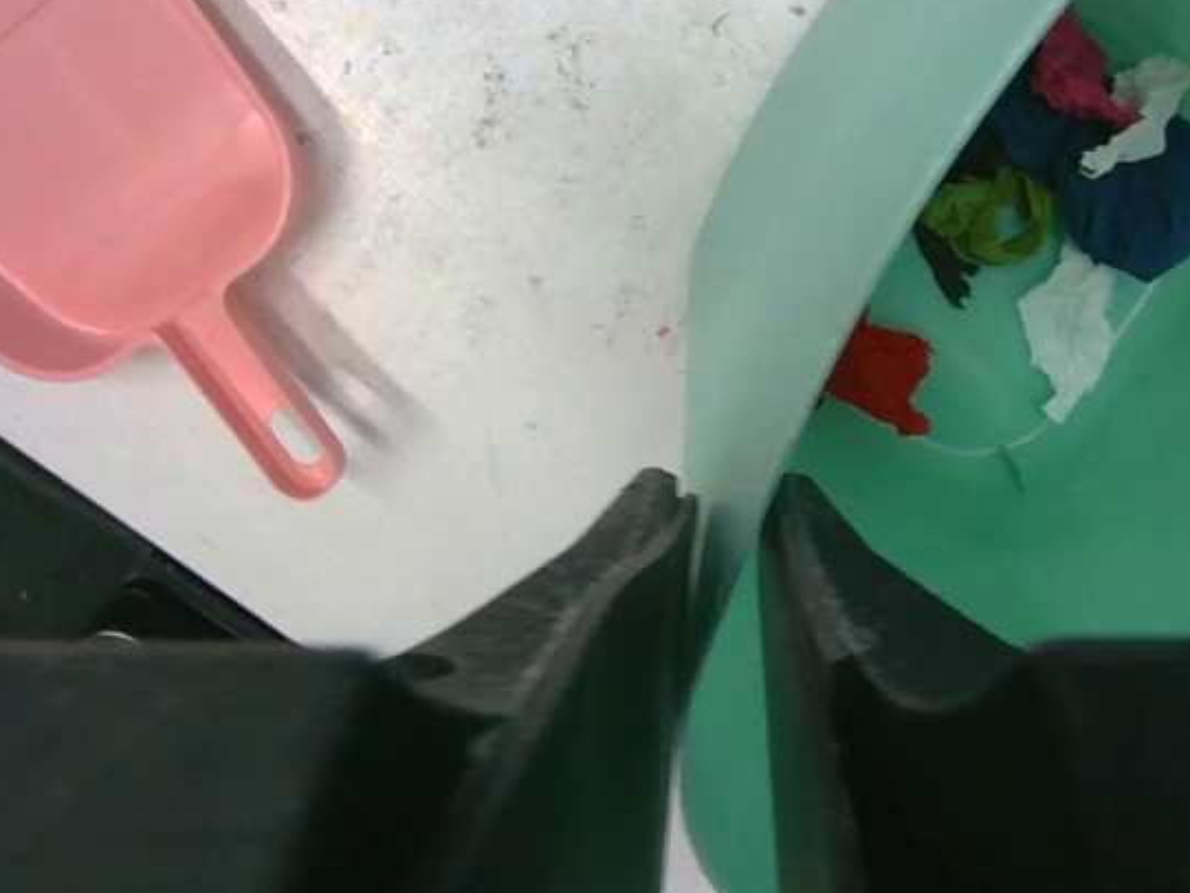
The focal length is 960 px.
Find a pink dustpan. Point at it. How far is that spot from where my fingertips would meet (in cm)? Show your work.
Where the fingertips would meet: at (721, 490), depth: about 14.9 cm
Pink dustpan: at (58, 159), depth: about 34.0 cm
Forward = object depth - fingertip depth = 34.0 - 14.9 = 19.1 cm
Right of the fingertips: about -24.3 cm
Down from the fingertips: about -9.5 cm
Distance = sqrt(forward^2 + right^2 + down^2) = sqrt(19.1^2 + (-24.3)^2 + (-9.5)^2) = 32.3 cm
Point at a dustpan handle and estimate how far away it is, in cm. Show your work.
Position in the image: (251, 390)
Edges: (189, 310), (328, 487)
Span in pixels = sqrt((328 - 189)^2 + (487 - 310)^2) = 225 px
True span: about 7.9 cm
Depth = focal length * true span / span in pixels = 960 * 7.9 / 225 = 33.7 cm
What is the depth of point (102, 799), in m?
0.030
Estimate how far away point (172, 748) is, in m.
0.031
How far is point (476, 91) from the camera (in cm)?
34.5
